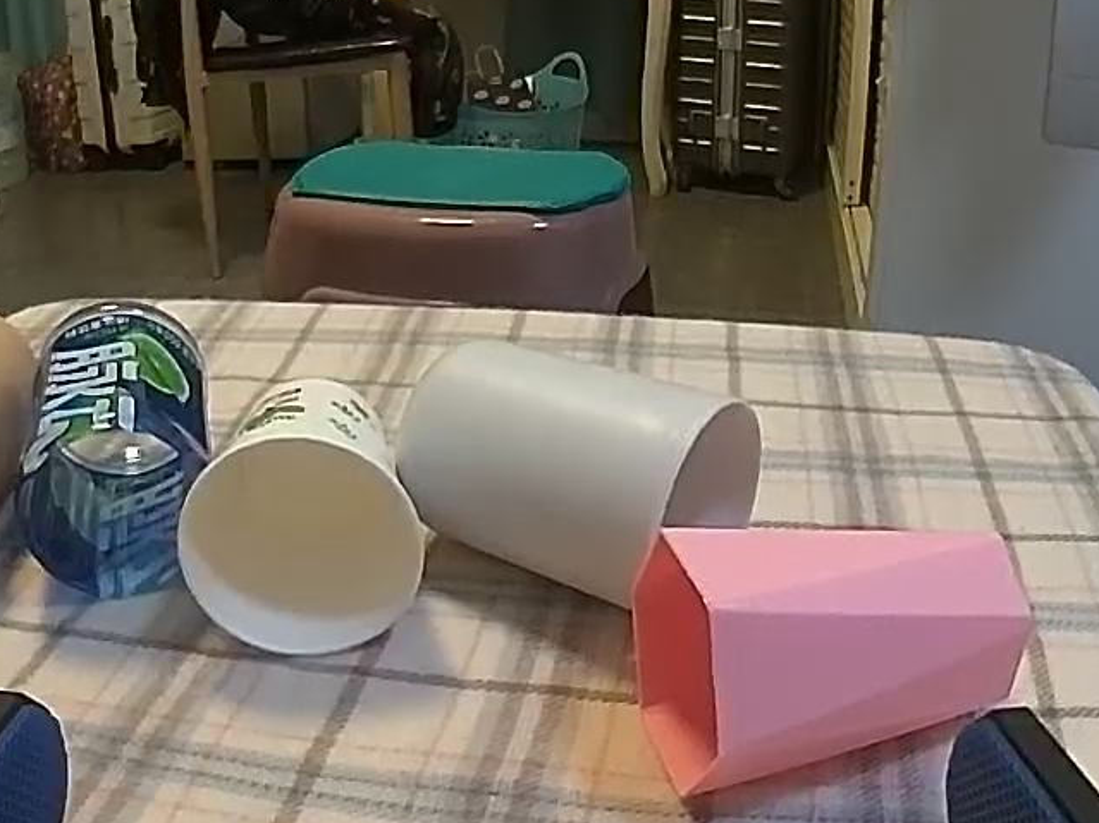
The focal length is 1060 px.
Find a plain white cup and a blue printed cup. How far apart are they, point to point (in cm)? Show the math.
Plain white cup: pixel (575, 463), depth ~ 30.2 cm
Blue printed cup: pixel (114, 451), depth ~ 31.2 cm
Difference across the image ~ 14.1 cm
Depth difference = 31.2 - 30.2 = 1.0 cm
Straight-line distance = sqrt(difference across the image**2 + depth difference**2) = sqrt(14.1**2 + 1.0**2) = 14.1 cm
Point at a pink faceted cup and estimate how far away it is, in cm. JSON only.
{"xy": [833, 657], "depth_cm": 23.7}
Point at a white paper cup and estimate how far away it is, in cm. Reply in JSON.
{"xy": [303, 519], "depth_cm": 29.9}
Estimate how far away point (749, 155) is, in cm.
237.5
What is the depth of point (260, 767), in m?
0.27
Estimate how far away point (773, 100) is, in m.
2.30
